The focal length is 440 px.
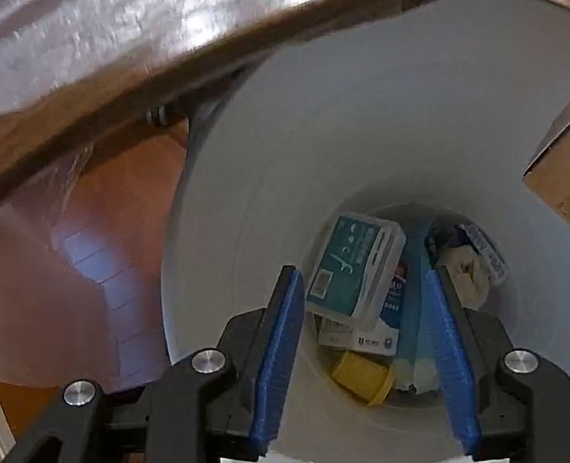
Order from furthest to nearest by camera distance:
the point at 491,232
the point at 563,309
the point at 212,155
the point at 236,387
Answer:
the point at 491,232
the point at 563,309
the point at 212,155
the point at 236,387

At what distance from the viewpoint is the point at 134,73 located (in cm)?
8.8

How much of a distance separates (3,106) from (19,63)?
0.01 meters

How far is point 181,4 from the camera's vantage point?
9.1cm

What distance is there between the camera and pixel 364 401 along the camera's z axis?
29.8cm

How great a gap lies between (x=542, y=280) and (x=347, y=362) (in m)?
0.17

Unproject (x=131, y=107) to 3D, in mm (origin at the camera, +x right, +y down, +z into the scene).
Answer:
(-35, -26, 90)

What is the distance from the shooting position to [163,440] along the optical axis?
0.07 metres

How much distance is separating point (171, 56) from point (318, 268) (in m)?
0.23

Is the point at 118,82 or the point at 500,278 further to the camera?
the point at 500,278

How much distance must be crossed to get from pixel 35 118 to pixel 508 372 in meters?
0.11

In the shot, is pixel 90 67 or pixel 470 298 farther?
pixel 470 298

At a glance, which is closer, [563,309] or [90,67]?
[90,67]

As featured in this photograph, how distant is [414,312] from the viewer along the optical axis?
320 mm

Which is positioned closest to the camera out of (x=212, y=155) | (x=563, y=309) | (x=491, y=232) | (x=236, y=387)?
(x=236, y=387)

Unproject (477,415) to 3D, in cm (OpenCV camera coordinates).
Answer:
(3.3, 3.5, 6.9)

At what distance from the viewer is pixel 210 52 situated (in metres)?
0.09

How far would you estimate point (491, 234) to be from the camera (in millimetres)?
334

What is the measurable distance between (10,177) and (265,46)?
0.07m

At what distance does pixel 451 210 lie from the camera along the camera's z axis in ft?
1.09

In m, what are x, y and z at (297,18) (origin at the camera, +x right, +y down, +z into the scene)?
(0.001, -0.048, 0.090)

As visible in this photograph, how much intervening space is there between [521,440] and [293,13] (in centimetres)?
9.9

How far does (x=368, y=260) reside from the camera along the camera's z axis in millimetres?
304
